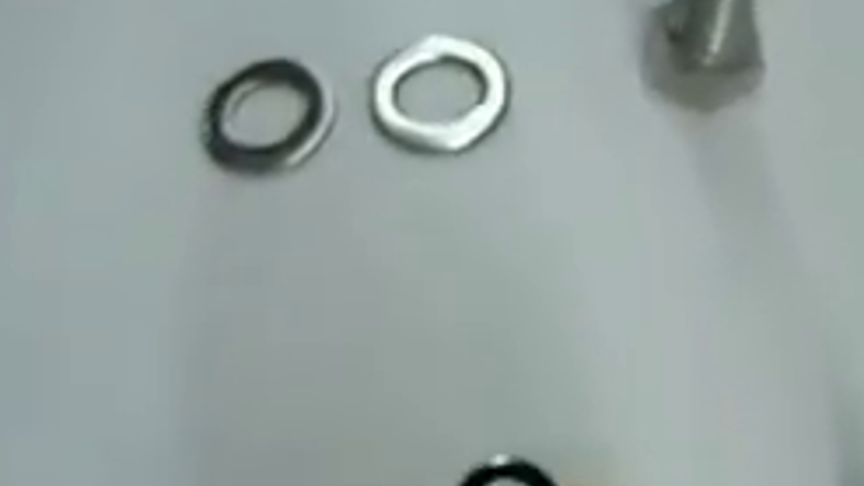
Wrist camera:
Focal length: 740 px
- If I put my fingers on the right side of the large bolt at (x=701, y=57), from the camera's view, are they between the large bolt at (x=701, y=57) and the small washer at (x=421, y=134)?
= no
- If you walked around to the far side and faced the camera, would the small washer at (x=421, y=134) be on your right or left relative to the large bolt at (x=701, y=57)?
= right
